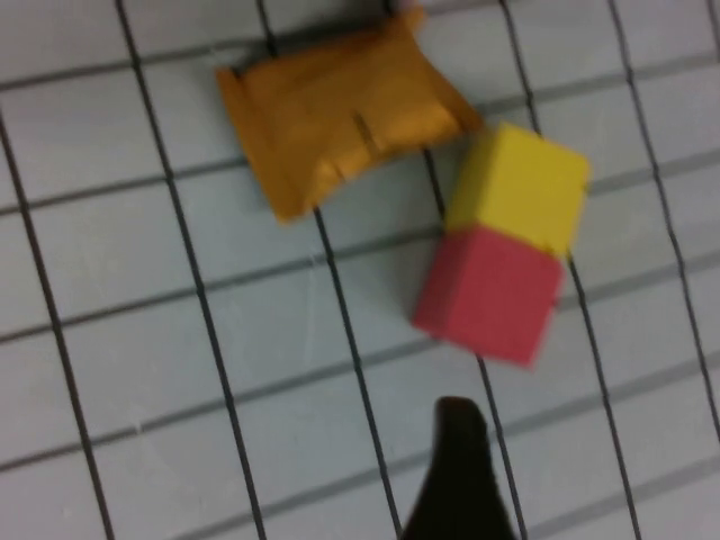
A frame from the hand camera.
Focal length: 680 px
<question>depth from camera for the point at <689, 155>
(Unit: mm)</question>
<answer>299</answer>
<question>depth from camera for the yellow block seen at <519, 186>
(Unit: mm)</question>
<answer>240</answer>
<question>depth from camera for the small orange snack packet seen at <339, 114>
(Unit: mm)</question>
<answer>247</answer>
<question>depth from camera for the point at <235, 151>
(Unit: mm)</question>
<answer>253</answer>
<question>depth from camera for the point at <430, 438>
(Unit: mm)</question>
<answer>264</answer>
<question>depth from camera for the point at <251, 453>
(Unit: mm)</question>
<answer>247</answer>
